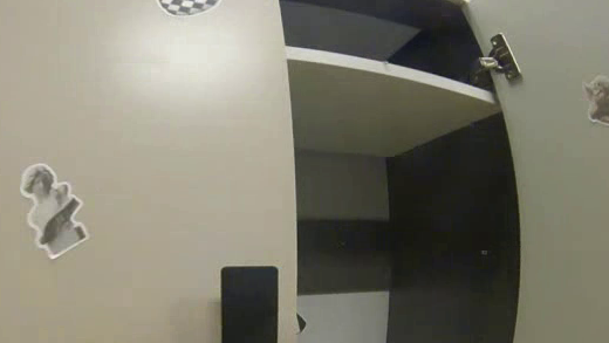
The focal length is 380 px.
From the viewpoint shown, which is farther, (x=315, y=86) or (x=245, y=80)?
(x=315, y=86)

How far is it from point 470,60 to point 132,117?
0.350m

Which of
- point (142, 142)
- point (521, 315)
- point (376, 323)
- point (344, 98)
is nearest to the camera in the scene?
point (142, 142)

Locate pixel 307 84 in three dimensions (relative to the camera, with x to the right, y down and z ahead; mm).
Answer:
(5, -89, 331)

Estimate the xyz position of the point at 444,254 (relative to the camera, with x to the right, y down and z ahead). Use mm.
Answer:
(173, 103, 427)

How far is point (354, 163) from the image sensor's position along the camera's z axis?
57.6 centimetres

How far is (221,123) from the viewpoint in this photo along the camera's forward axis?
0.748ft

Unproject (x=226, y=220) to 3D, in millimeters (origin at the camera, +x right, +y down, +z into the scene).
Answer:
(-45, 32, 211)

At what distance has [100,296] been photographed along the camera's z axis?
173 mm

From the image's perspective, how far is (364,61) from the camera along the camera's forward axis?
30.8cm

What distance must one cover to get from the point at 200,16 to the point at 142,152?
12.9 centimetres

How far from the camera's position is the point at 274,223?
22.0 cm

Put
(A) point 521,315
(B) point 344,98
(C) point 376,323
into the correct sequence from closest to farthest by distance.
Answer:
1. (A) point 521,315
2. (B) point 344,98
3. (C) point 376,323

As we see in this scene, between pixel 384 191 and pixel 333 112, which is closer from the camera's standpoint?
pixel 333 112

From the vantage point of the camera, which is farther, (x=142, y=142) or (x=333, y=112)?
(x=333, y=112)

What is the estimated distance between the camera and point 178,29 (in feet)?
0.792

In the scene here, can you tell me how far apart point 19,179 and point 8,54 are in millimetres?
113

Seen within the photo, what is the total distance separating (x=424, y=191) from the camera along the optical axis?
48.5 centimetres

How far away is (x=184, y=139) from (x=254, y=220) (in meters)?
0.069

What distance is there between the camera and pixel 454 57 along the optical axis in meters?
0.405

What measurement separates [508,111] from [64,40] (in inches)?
14.76

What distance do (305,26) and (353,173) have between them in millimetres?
253

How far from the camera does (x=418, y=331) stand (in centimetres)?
44.5
